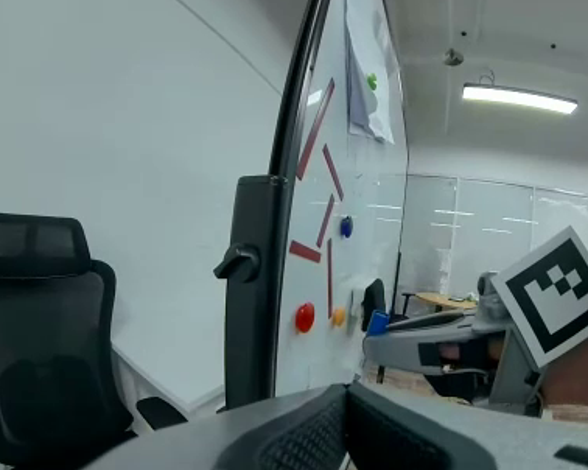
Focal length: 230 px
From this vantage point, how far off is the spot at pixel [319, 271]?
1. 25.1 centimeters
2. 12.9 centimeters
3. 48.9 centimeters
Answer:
1.
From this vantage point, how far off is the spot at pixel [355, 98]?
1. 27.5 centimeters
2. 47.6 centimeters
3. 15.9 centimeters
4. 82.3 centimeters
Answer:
1.
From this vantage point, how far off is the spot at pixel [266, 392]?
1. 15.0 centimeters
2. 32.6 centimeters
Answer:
1.
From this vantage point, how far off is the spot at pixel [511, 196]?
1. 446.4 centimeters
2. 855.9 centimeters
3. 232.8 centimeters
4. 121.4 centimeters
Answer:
3.
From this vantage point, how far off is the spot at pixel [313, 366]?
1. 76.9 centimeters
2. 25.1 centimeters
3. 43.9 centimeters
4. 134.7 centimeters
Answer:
2.
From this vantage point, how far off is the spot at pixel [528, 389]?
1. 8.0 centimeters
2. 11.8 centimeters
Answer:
1.
